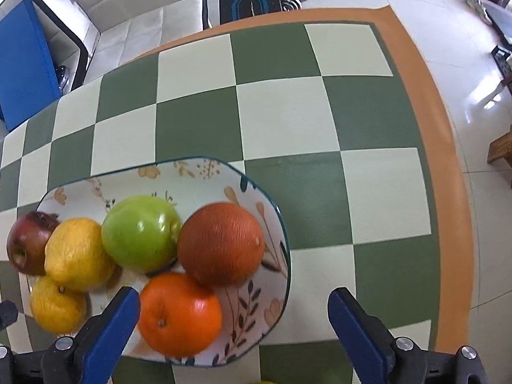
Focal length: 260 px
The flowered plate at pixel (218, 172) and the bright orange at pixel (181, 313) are 0.100 m apart.
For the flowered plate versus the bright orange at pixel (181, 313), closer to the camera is the bright orange.
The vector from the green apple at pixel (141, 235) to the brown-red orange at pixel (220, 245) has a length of 0.054 m.
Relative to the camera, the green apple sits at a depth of 0.157 m.
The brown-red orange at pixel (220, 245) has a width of 0.054 m.
